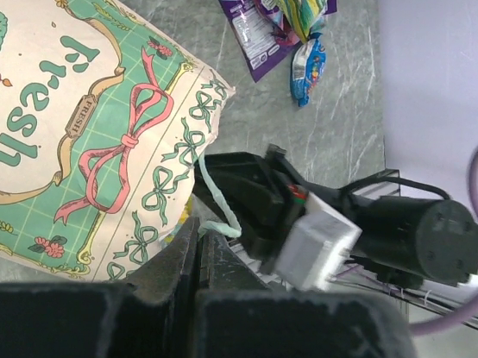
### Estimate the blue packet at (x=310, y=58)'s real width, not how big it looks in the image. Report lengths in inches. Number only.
2.0

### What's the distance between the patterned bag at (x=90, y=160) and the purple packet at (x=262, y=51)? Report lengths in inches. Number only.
15.2

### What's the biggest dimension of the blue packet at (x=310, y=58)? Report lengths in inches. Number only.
4.4

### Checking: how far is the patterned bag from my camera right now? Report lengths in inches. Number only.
7.4

